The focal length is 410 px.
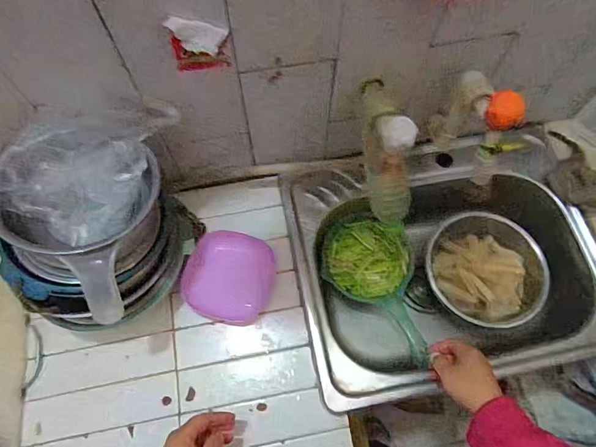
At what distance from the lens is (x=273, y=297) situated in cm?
65.5

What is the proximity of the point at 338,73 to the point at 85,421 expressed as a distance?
60.7 centimetres

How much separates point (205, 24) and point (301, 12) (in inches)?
4.33

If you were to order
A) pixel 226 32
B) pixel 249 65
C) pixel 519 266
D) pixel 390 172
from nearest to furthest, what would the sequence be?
pixel 226 32 < pixel 249 65 < pixel 390 172 < pixel 519 266

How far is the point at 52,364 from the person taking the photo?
2.007 feet

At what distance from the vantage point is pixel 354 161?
70.5 centimetres

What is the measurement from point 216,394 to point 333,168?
0.412 metres

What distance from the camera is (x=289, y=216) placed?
701mm

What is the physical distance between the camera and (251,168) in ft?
2.350

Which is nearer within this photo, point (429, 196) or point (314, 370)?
point (314, 370)

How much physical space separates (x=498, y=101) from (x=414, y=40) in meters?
0.132

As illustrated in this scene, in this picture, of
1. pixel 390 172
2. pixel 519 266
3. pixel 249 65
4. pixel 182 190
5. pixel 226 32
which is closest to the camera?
pixel 226 32

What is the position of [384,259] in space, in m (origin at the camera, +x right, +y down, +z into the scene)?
(0.159, 0.066, 0.748)

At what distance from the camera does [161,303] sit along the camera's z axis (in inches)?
25.39

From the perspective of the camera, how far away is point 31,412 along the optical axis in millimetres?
584

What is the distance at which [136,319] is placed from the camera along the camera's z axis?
0.637 metres

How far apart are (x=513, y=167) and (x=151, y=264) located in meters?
0.652

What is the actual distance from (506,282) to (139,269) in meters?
0.636

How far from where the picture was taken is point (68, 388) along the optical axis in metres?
0.600

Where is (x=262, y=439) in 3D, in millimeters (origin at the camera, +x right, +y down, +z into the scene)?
(-50, 308, 580)

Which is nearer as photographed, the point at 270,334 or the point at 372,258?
the point at 270,334

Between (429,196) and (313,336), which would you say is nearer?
(313,336)

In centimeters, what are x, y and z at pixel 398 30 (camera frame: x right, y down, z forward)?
(12.3, -23.8, 50.1)
